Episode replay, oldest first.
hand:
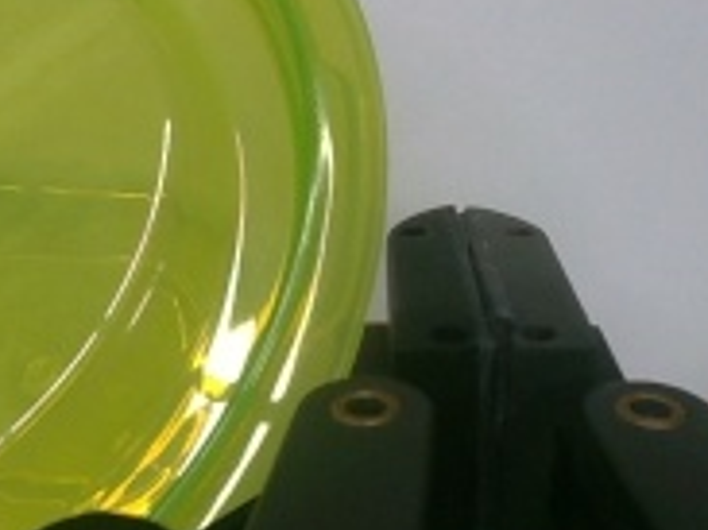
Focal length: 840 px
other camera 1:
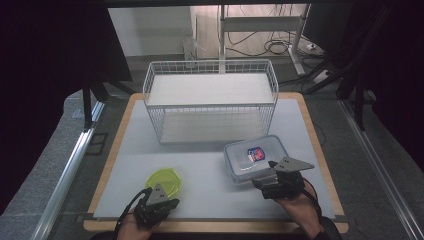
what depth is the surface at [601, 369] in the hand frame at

82 millimeters.

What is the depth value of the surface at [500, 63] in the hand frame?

157 millimeters.

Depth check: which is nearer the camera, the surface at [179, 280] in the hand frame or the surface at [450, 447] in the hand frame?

The surface at [450, 447] in the hand frame.

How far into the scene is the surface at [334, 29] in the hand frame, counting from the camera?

153 millimeters.

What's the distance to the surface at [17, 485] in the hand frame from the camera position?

111 millimeters.

